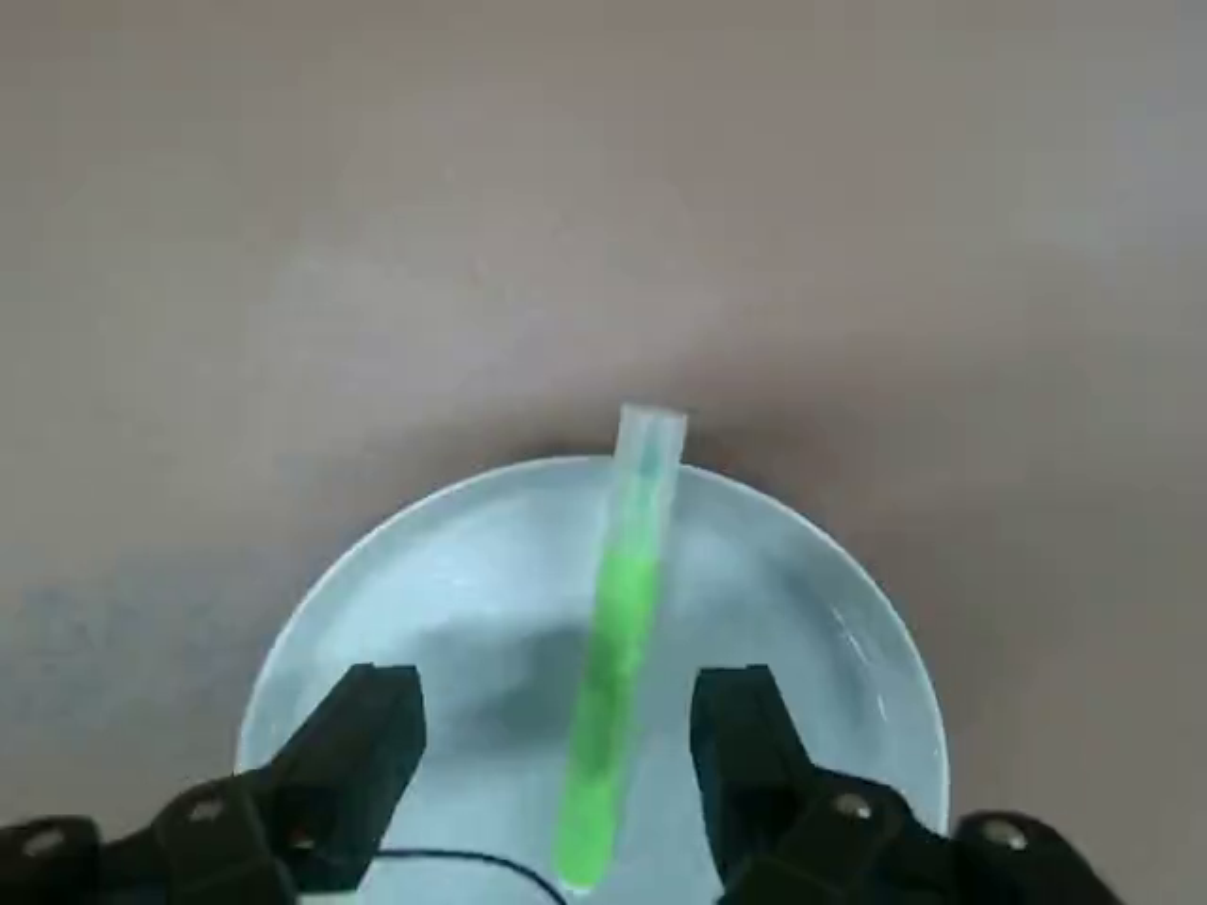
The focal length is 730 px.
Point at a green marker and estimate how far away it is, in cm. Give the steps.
Position in the image: (644, 466)
Edge pixels: (589, 645), (643, 654)
Size in the image = sqrt((643 - 589)^2 + (654 - 645)^2) = 55 px
Actual size: about 1.4 cm
Distance from the camera = focal length * actual size / size in the image = 730 * 1.4 / 55 = 18.6 cm
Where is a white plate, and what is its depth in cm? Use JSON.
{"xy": [466, 589], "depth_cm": 19.7}
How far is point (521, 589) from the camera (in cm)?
19.7
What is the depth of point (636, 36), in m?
0.19
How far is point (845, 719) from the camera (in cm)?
19.9
